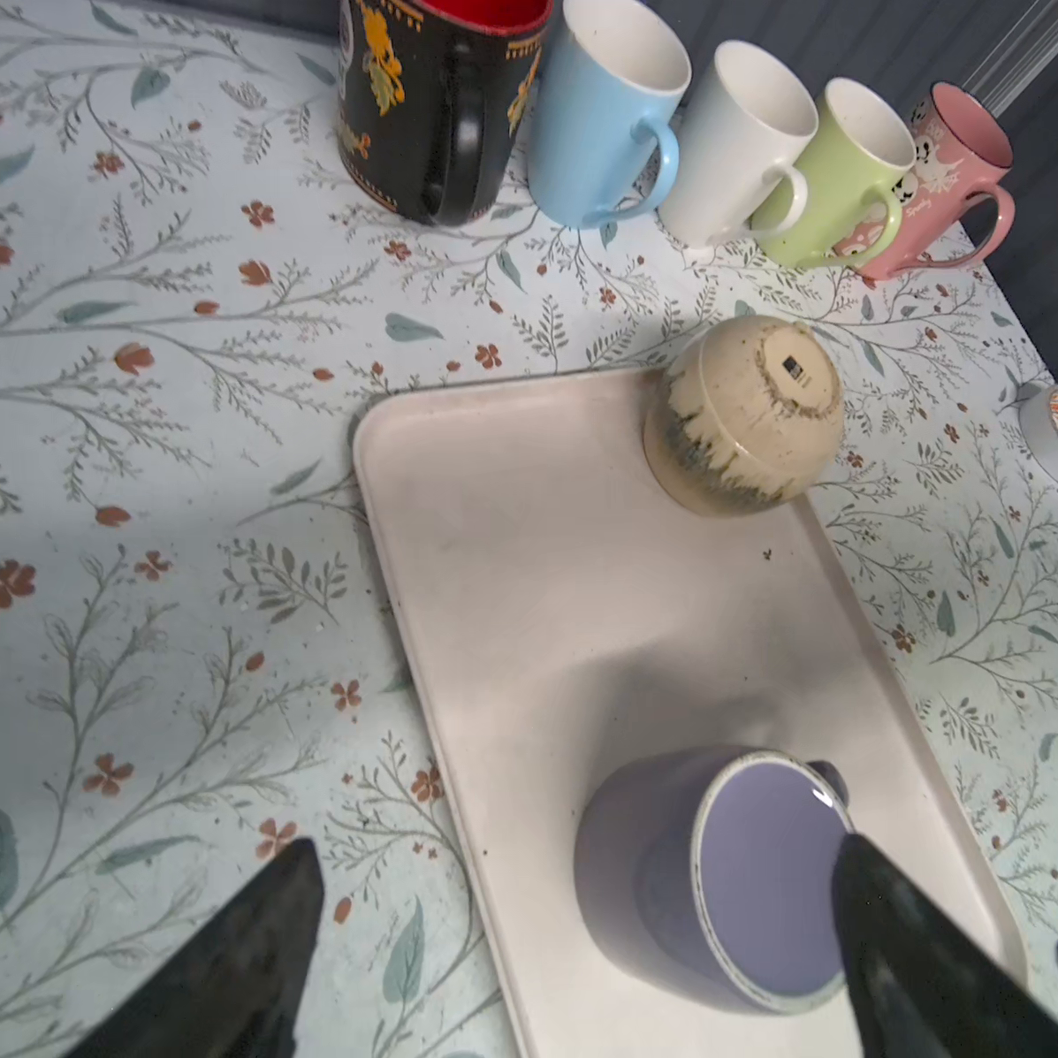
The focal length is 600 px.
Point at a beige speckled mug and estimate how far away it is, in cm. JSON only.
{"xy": [741, 413], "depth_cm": 29.6}
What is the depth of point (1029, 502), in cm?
50.9
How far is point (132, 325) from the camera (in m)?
0.280
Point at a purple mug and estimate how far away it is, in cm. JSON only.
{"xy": [719, 881], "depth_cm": 18.3}
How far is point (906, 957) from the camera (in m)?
0.074
